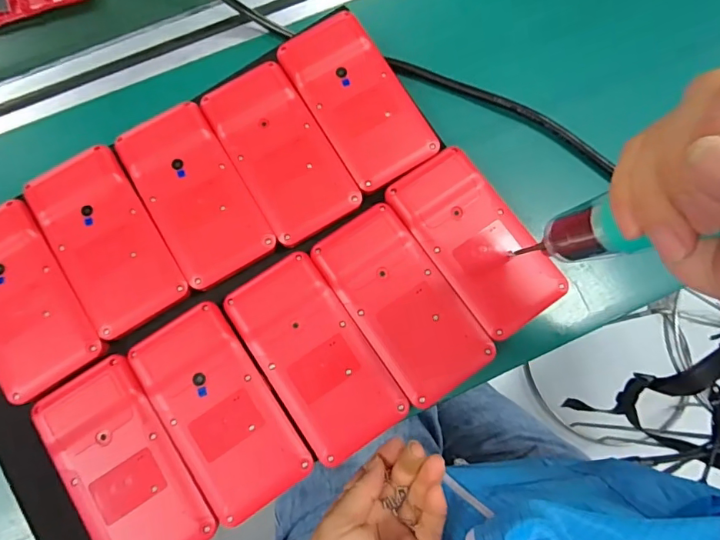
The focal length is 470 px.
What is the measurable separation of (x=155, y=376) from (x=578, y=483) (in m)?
0.312

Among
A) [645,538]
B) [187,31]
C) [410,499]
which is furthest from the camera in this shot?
[187,31]

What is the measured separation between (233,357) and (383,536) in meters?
0.153

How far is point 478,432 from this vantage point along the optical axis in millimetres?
459

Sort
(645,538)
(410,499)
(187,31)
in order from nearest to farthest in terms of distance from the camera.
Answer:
(645,538) → (410,499) → (187,31)

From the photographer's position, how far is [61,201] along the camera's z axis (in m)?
0.298

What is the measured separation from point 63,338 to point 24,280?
47mm

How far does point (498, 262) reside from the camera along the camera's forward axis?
11.87 inches

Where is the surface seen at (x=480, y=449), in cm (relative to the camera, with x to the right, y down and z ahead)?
(11.3, 16.9, 45.0)

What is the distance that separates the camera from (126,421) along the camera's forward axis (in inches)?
10.68

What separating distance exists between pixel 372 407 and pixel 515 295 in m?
0.112

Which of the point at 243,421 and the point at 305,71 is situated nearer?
the point at 243,421

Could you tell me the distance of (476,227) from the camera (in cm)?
30.6

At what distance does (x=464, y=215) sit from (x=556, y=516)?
18.4 cm

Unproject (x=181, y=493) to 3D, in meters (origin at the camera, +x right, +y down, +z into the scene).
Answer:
(-0.102, 0.128, 0.265)

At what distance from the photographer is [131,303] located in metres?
0.288

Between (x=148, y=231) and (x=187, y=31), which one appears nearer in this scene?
(x=148, y=231)

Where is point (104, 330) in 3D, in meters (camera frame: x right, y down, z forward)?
(-0.157, 0.037, 0.282)

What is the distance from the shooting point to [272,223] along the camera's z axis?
0.997ft

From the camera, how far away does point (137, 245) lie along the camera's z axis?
0.969ft

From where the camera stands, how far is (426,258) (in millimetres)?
301

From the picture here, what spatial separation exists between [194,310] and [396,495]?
7.28 inches

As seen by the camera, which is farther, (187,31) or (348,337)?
(187,31)
